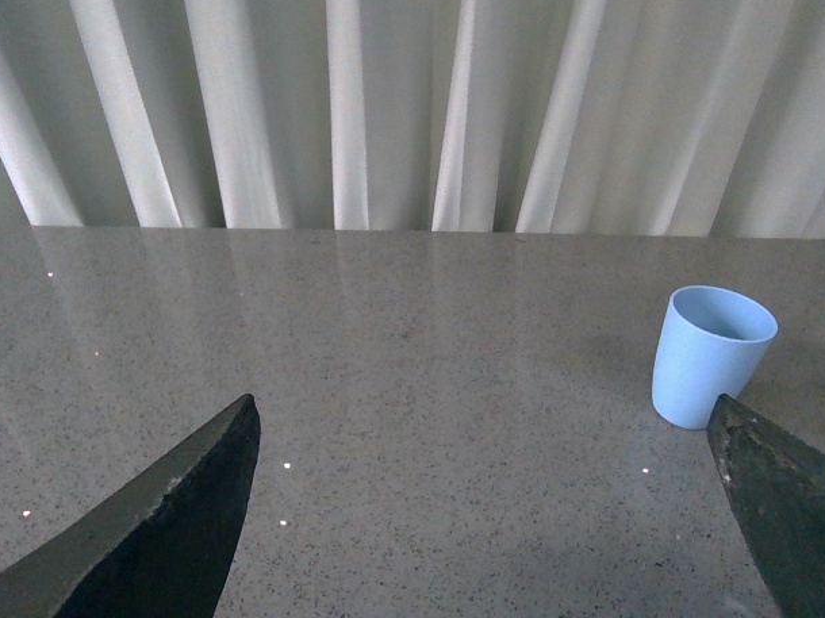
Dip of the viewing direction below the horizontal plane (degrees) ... 33
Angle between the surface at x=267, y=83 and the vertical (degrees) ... 1
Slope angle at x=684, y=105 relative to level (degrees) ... 86
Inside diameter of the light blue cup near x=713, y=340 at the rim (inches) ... 2.8
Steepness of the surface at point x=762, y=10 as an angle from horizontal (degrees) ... 85
